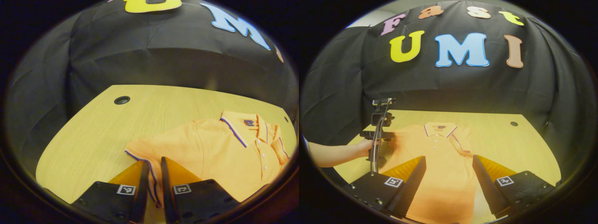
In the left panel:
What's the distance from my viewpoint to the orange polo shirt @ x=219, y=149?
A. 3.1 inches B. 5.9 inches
B
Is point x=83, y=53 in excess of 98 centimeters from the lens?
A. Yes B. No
B
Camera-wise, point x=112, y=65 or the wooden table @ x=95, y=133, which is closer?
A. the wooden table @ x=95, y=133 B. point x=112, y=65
A
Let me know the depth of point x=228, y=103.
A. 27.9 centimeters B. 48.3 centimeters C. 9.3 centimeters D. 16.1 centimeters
A
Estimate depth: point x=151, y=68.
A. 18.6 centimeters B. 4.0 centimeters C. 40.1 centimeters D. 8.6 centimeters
C
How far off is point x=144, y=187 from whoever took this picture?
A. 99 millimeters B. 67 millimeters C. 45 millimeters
B
